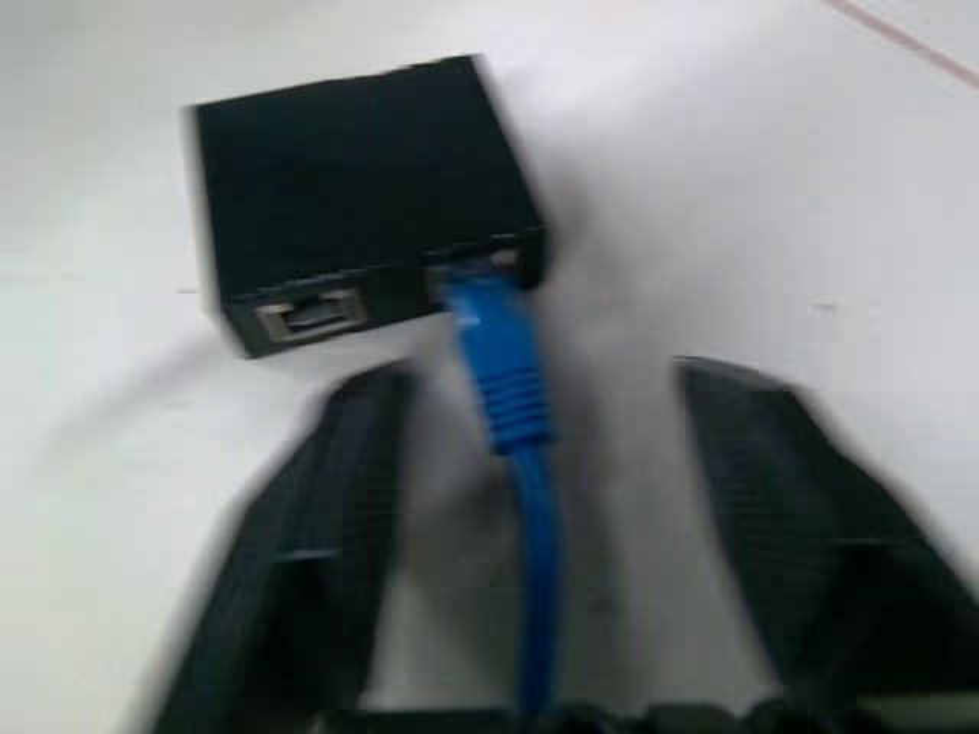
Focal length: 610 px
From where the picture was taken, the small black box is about 100 mm away.
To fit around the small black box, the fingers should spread 52 mm.
